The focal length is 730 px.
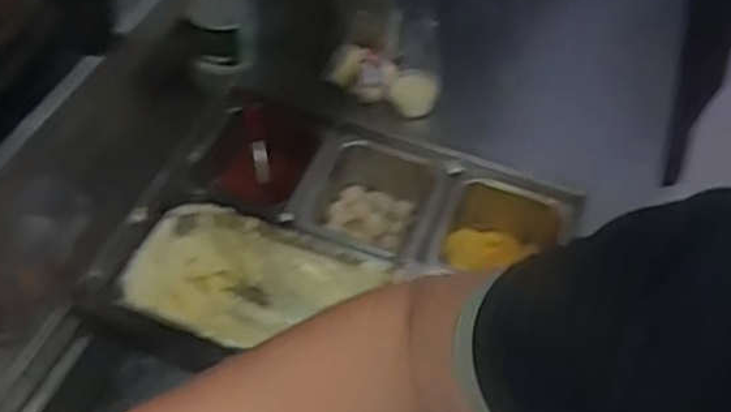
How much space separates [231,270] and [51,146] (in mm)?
308

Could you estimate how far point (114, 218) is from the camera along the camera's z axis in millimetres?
833

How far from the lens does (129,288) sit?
33.01 inches

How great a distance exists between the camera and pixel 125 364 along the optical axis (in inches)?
33.93

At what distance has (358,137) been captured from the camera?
39.08 inches

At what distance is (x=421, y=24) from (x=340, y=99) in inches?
5.68

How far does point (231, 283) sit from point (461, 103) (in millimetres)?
380

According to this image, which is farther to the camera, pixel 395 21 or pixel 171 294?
pixel 395 21

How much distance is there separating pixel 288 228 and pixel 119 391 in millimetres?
280

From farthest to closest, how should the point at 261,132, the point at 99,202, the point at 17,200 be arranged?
1. the point at 261,132
2. the point at 99,202
3. the point at 17,200

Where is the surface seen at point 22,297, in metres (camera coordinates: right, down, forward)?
(-0.348, 0.093, 0.746)

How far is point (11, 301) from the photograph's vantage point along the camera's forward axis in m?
0.735

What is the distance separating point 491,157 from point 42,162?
1.768 feet

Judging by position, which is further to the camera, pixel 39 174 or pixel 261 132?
pixel 261 132

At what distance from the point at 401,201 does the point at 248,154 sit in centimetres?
21.7

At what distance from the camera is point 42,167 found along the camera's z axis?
0.716 meters

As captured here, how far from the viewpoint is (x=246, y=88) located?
99.2 cm

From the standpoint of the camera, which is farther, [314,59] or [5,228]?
[314,59]

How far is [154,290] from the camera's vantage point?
2.808 feet

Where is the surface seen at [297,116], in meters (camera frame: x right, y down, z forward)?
(-0.093, -0.122, 1.001)

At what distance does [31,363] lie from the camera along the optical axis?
30.46 inches

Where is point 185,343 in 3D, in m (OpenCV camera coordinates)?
(-0.191, 0.146, 0.781)

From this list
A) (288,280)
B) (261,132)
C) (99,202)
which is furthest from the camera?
(261,132)
